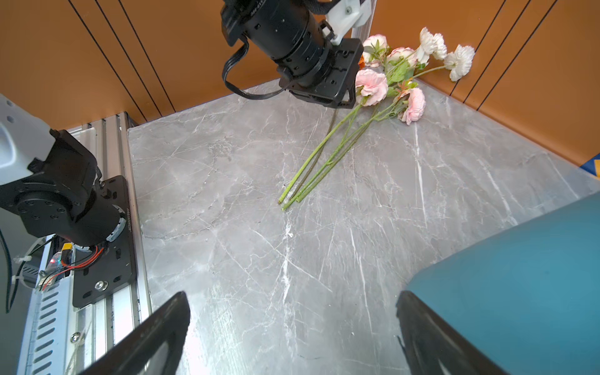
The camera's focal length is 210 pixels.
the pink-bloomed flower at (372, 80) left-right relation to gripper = right
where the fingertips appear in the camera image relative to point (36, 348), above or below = above
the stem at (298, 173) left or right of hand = right
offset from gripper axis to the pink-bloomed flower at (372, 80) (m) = 0.167 to the right / 0.067 up
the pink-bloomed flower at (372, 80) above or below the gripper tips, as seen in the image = above
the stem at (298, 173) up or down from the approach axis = down
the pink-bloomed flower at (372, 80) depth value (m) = 0.428
